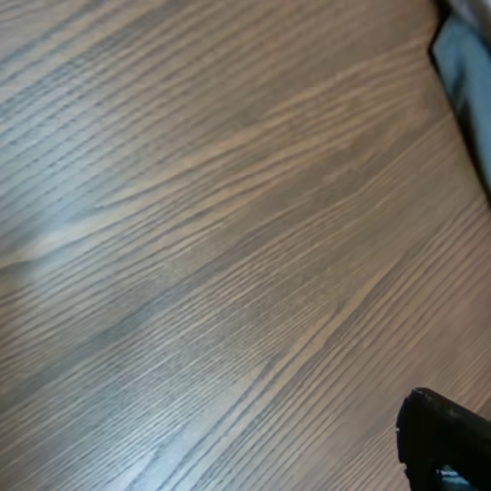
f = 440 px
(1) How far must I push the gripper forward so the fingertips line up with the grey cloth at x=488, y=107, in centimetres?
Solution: About 34.1 cm.
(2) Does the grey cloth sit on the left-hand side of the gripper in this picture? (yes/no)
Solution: No.
